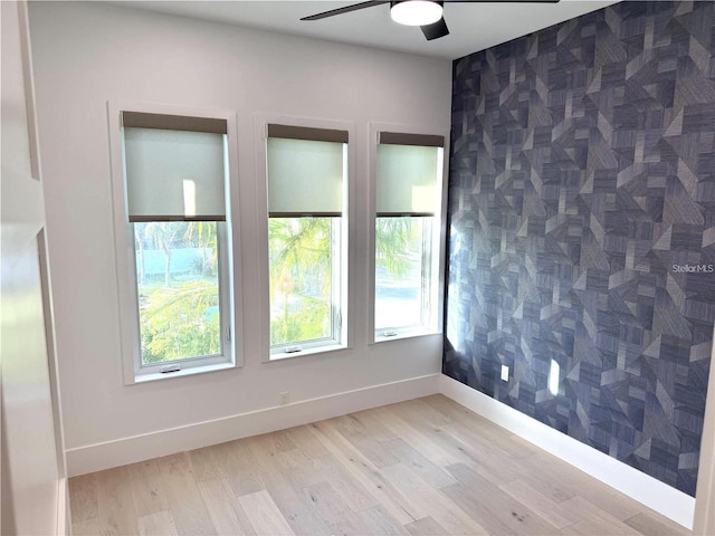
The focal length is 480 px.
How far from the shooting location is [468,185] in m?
3.79

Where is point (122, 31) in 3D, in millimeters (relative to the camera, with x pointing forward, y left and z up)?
(2768, 1345, 1352)

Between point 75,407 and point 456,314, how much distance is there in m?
2.78

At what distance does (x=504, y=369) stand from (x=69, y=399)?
288 centimetres

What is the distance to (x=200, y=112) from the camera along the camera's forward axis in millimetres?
2994

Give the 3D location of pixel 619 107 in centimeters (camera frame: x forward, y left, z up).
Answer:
(272, -147, 90)

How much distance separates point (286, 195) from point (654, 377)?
8.14 ft

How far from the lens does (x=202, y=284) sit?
3.24 metres

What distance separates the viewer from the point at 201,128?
300 centimetres

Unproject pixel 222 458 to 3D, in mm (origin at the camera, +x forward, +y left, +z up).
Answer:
(3129, 871, -1232)

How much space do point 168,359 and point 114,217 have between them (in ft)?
3.22

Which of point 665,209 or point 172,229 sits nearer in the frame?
point 665,209

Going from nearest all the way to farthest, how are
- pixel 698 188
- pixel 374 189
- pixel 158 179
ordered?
1. pixel 698 188
2. pixel 158 179
3. pixel 374 189

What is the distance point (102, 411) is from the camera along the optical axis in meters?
2.96

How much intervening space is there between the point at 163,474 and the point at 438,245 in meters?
2.58

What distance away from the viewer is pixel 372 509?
2.66 meters

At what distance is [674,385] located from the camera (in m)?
2.54

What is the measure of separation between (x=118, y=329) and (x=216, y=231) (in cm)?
85

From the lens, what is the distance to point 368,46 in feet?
11.4

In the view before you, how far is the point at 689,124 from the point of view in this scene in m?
2.42

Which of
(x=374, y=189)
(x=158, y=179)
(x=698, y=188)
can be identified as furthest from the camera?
(x=374, y=189)

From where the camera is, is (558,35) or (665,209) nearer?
(665,209)
